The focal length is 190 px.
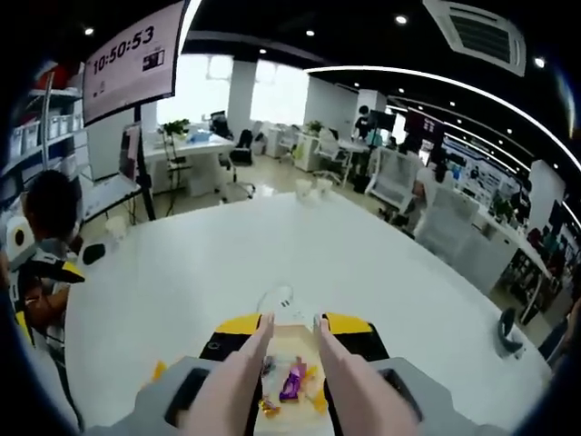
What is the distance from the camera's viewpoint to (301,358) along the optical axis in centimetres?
27.9

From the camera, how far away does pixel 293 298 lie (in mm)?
407

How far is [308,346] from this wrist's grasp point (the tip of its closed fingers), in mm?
238

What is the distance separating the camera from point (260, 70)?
11.887 feet

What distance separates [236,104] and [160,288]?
186.77 inches

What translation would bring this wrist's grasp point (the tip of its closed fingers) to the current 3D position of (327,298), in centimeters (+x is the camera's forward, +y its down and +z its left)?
(29.0, 11.6, -6.6)

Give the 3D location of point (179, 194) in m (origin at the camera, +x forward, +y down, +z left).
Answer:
(2.413, -0.433, 1.670)

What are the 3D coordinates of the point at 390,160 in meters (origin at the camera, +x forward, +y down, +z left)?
(1.641, -0.632, -0.952)

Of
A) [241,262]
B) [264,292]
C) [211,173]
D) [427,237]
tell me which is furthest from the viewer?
[211,173]

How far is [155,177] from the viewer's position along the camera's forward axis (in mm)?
2176

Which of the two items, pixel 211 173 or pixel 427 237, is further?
pixel 211 173

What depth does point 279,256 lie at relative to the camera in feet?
1.71

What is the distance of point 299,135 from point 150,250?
3.81 meters

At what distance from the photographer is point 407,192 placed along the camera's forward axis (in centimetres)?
158.3

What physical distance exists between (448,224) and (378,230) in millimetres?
328

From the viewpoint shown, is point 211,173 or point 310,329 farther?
point 211,173

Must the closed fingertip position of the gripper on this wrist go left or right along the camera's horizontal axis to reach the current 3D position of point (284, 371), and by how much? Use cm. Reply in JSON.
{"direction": "left", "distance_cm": 2.7}

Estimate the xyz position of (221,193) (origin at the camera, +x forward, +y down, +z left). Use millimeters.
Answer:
(2543, -431, 1013)

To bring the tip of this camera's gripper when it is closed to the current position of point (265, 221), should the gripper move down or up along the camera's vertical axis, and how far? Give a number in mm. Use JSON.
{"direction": "up", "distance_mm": 67}

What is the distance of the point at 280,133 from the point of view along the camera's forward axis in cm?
411.6

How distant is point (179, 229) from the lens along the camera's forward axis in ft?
1.80

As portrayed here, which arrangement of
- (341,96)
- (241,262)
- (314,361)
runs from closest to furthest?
(314,361)
(241,262)
(341,96)

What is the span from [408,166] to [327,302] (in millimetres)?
1658

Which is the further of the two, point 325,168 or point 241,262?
point 325,168

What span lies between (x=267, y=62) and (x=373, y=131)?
10.602 feet

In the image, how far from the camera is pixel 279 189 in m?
2.87

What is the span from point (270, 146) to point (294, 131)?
80.1cm
